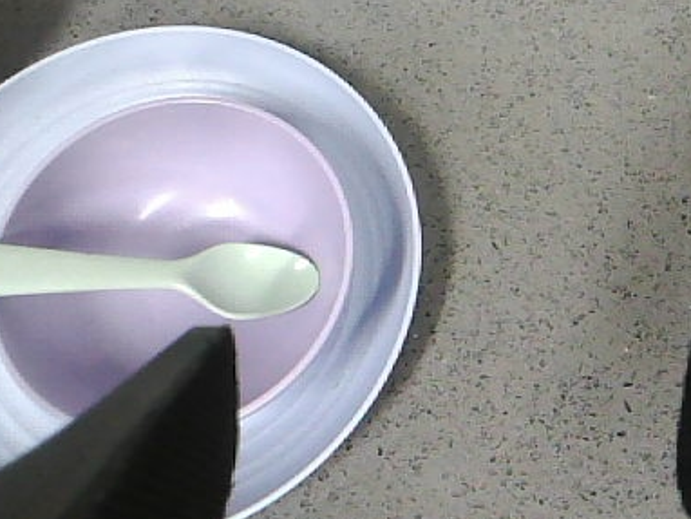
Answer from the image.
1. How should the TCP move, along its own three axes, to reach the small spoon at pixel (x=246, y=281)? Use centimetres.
8.7 cm left / 10.2 cm down / 22.5 cm forward
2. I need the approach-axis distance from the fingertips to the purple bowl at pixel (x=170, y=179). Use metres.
0.258 m
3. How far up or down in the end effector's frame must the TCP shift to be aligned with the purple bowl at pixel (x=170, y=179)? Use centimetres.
7.1 cm down
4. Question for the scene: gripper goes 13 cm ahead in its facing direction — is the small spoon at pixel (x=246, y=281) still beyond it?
yes
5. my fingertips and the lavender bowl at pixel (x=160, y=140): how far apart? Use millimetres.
291 mm
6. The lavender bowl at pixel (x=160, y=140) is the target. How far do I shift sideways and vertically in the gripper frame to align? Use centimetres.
12.6 cm left / 5.2 cm down
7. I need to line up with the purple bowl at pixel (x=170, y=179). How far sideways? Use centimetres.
12.4 cm left
